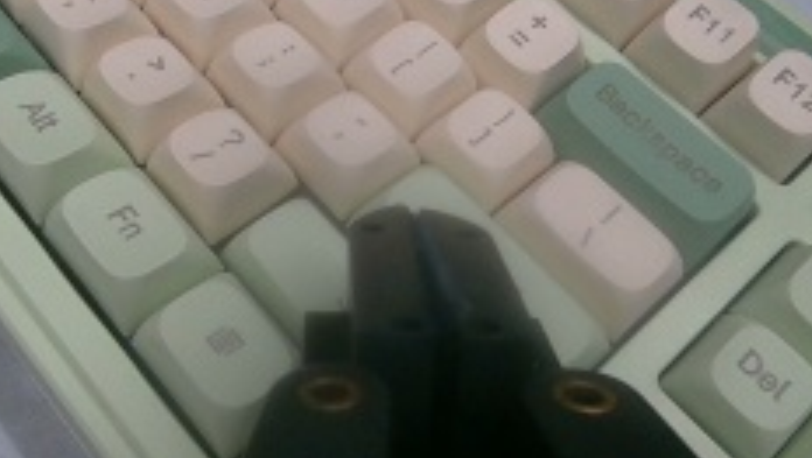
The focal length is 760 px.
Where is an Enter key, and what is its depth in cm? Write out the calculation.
Pixel: (621, 131)
Endpoints: (572, 86), (732, 232)
Apparent size = sqrt((732 - 572)**2 + (232 - 86)**2) = 217 px
Actual size ~ 3.5 cm
Distance = focal length * actual size / apparent size = 760 * 3.5 / 217 = 12.3 cm
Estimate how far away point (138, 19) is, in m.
0.129
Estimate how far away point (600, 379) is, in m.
0.074
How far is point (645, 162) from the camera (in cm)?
12.3
